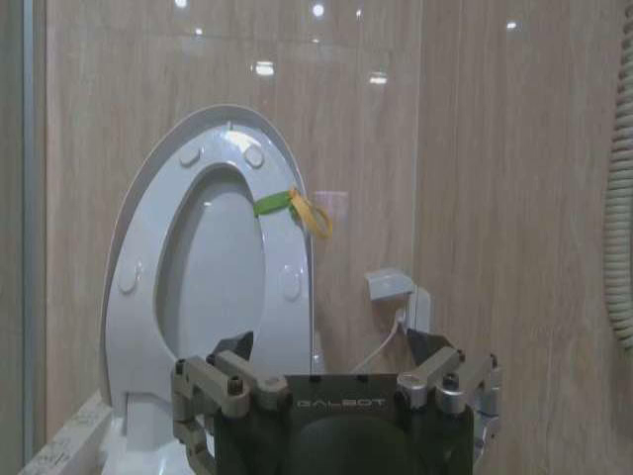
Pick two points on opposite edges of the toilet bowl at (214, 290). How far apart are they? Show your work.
True span: about 37.7 cm
Endpoints: (105, 290), (311, 290)
Apparent span = 311 - 105 = 206 px
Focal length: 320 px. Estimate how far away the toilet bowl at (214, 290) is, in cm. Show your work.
Depth = focal length * true span / apparent span = 320 * 37.7 / 206 = 58.6 cm
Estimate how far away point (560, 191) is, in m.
0.38
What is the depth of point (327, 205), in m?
0.90
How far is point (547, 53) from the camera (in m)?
0.41
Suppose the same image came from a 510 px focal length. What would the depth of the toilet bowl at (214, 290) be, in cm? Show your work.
Depth = focal length * true span / apparent span = 510 * 37.7 / 206 = 93.3 cm
